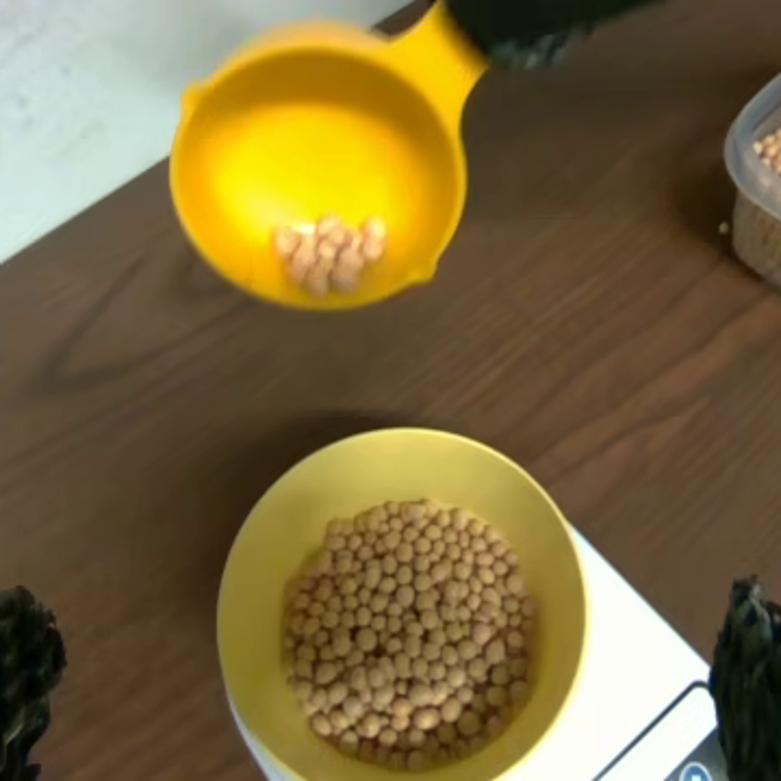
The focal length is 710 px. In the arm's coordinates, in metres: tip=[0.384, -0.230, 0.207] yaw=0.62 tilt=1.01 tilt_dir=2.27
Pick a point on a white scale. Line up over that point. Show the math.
White scale: at (632, 734)
Going straight down, the gripper lands at: (453, 746)
Offset right in the image: about 0.064 m
Offset up in the image: about 0.005 m
Image right, in the arm's axes = (cos(yaw), sin(yaw)) = (cos(0.62), sin(0.62)) = (0.814, 0.581)
Image up, in the arm's axes = (-sin(yaw), cos(yaw)) = (-0.581, 0.814)
Move = offset right * image right + offset up * image up = 0.064 * (0.814, 0.581) + 0.005 * (-0.581, 0.814) = (0.049, 0.041) m
New position = tip + move = (0.384, -0.230) + (0.049, 0.041) = (0.433, -0.189) m
Length of the move = sqrt(0.049^2 + 0.041^2) = 0.064 m
Lined up already (within 0.02 m)? 0.064 >= 0.02, so no
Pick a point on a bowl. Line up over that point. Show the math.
Bowl: at (385, 465)
Going straight down, the gripper lands at: (453, 746)
Offset right in the image: about -0.021 m
Offset up in the image: about 0.093 m
Image right, in the arm's axes = (cos(yaw), sin(yaw)) = (cos(0.62), sin(0.62)) = (0.814, 0.581)
Image up, in the arm's axes = (-sin(yaw), cos(yaw)) = (-0.581, 0.814)
Move = offset right * image right + offset up * image up = -0.021 * (0.814, 0.581) + 0.093 * (-0.581, 0.814) = (-0.071, 0.064) m
New position = tip + move = (0.384, -0.230) + (-0.071, 0.064) = (0.313, -0.166) m
Length of the move = sqrt((-0.071)^2 + 0.064^2) = 0.096 m
Lined up already (within 0.02 m)? 0.096 >= 0.02, so no
